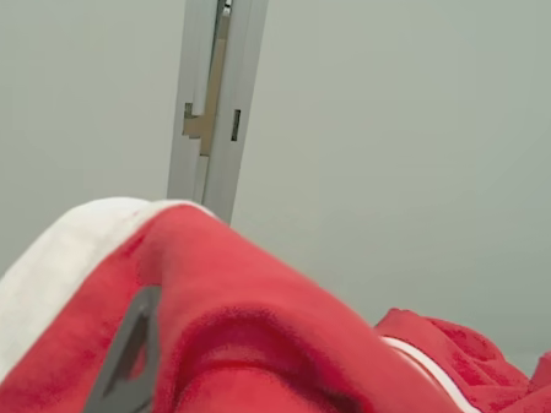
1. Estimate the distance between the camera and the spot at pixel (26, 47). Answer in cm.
59.4 cm.
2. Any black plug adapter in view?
No.
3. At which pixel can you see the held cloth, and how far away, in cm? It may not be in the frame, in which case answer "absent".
(260, 405), 7.2 cm
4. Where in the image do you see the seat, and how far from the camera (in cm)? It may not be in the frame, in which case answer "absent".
absent
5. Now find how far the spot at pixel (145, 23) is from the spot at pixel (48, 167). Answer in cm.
18.5 cm.
